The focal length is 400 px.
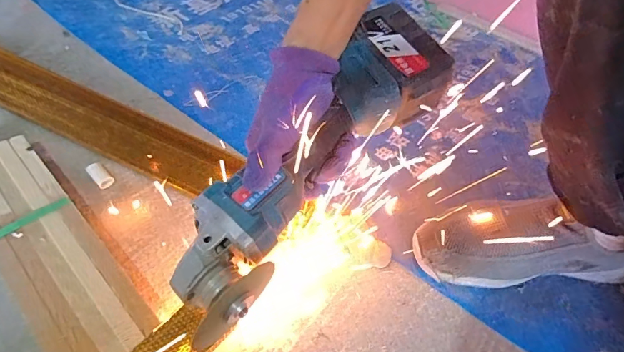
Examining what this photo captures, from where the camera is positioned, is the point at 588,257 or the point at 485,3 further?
the point at 485,3

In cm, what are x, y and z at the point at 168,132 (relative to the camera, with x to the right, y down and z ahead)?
(-20.0, -6.1, 55.9)

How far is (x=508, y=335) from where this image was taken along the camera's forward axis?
42.0 centimetres

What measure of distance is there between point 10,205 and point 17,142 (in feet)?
0.36

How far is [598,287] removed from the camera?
0.46 meters

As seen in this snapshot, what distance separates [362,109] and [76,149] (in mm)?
393

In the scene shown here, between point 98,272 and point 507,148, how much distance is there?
58.6cm

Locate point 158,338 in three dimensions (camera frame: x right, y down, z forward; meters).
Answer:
(-0.131, 0.138, 0.337)

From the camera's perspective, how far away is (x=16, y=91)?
570 mm

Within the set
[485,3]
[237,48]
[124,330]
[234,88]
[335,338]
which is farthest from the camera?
[485,3]

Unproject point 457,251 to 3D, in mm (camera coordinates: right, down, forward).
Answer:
(159, 83, 441)

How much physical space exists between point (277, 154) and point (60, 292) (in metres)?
0.25

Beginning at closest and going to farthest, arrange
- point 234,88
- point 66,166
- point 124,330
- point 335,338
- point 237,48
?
1. point 124,330
2. point 335,338
3. point 66,166
4. point 234,88
5. point 237,48

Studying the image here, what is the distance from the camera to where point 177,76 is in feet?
2.24

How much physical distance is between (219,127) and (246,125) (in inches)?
1.58

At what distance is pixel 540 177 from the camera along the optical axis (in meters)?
0.56

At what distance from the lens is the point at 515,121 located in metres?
0.65

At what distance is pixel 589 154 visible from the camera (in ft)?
0.87

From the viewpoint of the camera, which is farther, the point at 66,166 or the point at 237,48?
the point at 237,48

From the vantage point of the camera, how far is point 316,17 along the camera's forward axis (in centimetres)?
36.4

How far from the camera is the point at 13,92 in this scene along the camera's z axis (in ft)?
1.87

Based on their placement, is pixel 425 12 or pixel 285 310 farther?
pixel 425 12

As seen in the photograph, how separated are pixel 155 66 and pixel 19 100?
21.0 centimetres
